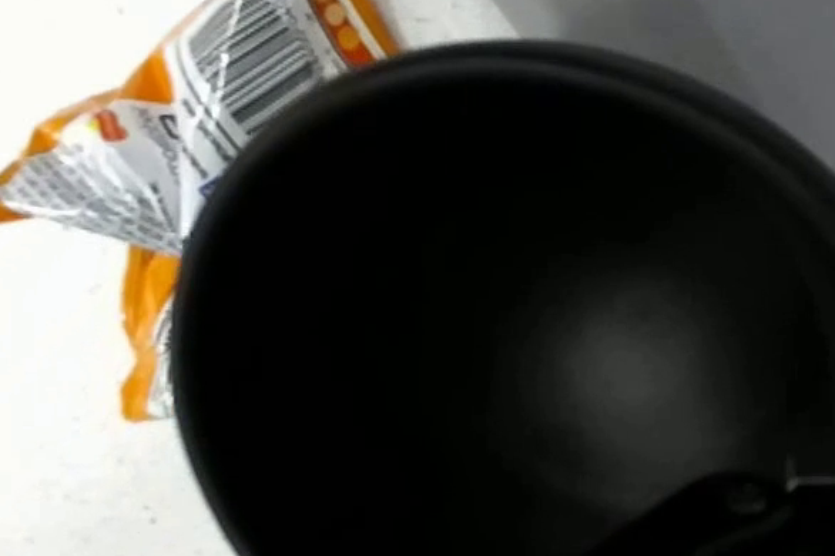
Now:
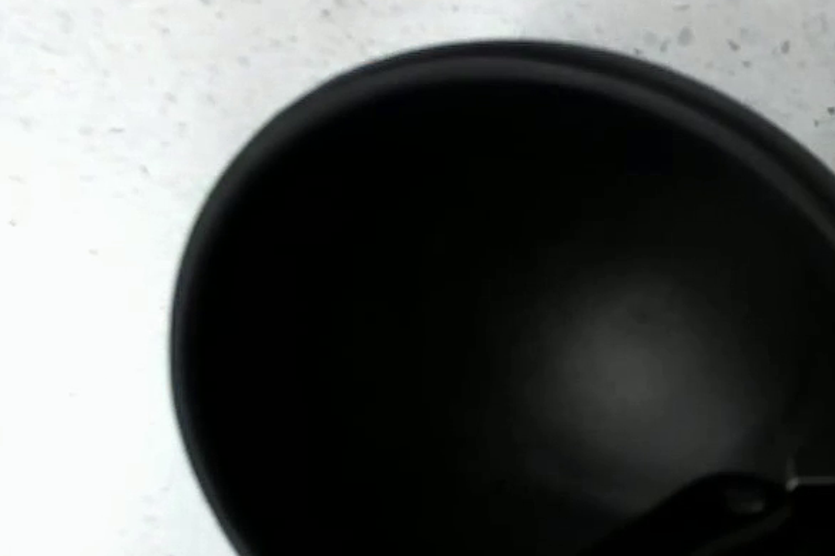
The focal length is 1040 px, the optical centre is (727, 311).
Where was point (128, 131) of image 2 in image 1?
[37, 427]
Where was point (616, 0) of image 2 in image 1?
hidden
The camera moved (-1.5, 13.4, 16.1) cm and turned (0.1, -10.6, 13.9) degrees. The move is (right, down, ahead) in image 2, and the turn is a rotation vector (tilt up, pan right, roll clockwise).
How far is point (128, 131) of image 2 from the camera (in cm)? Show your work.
In image 1: (37, 427)
Lens distortion: small
With the camera's turn undone = (37, 427) rotated by (-0.1, 10.6, -13.9) degrees = (327, 544)
Disparity in y = 544 − 131 = 413 px
Pixels from centre = 544 − 311 = 233 px
Depth = (focal length × move down − pixels from centre × move ahead) / disparity = (1040 × 13.4 − 233 × 16.1) / 413 = (13936 − 3751.3) / 413 = 10184.7 / 413 = 24.7 cm
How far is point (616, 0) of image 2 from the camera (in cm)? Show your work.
In image 1: hidden, so can't triangulate
Depth by eye ≈ 21.8 cm
